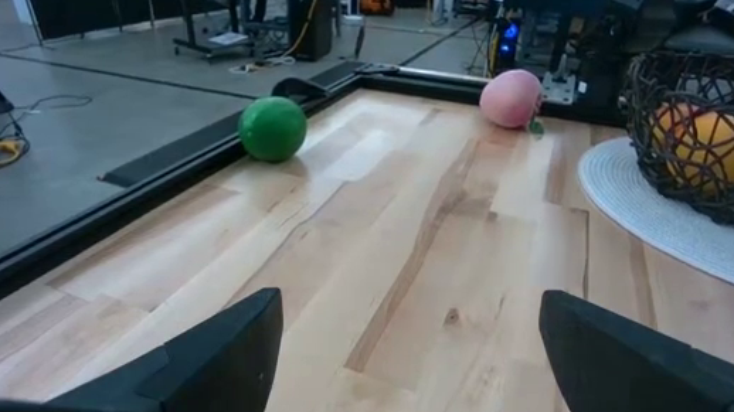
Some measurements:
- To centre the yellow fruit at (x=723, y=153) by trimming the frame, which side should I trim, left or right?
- Left.
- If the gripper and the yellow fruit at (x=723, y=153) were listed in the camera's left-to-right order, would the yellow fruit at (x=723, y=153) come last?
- Yes.
